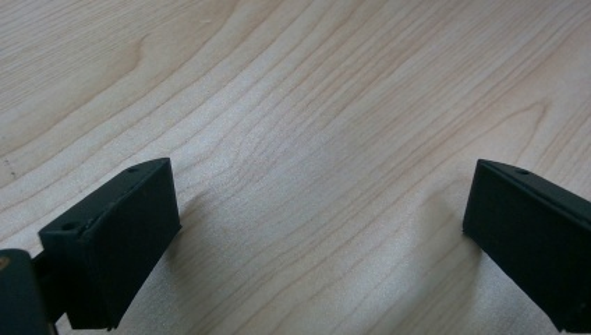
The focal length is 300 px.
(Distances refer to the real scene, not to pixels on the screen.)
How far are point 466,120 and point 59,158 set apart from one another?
0.490 ft

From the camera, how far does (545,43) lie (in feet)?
0.423

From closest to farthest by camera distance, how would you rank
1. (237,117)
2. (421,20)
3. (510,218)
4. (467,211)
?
(510,218)
(467,211)
(237,117)
(421,20)

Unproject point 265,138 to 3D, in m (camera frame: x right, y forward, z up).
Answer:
(-0.011, 0.111, 0.010)

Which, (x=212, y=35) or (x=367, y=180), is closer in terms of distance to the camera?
(x=367, y=180)

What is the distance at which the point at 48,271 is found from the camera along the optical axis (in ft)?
0.185

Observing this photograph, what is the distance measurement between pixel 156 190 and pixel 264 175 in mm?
37

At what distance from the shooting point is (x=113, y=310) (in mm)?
62

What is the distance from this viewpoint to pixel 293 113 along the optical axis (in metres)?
0.115

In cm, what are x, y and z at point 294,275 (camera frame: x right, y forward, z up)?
(0.0, 9.1, -3.3)

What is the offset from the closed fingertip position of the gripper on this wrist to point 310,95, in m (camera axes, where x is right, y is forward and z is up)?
(-0.004, 0.005, 0.035)

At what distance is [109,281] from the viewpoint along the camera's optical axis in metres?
0.061

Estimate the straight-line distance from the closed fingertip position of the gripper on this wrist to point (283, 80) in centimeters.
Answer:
4.6

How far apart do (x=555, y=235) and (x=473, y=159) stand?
1.91 inches

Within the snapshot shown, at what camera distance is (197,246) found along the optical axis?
9.5cm

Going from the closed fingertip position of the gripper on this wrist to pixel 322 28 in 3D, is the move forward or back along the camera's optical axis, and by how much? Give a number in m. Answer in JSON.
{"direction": "forward", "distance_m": 0.020}

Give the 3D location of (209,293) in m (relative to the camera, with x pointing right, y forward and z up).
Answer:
(-0.025, 0.089, -0.037)

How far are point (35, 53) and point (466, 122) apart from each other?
178 millimetres

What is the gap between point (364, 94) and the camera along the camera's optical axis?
4.66 inches

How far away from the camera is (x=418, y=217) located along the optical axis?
9.8cm

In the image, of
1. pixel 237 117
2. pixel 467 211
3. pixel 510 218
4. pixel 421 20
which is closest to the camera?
pixel 510 218

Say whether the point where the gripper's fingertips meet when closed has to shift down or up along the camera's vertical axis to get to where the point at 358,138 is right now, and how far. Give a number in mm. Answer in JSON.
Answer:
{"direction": "up", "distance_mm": 18}

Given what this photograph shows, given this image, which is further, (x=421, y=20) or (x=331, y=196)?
(x=421, y=20)

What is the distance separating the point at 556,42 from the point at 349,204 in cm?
11.9

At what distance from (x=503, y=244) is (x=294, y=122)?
0.074 metres

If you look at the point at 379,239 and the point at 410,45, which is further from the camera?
the point at 410,45

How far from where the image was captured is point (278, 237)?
96 mm
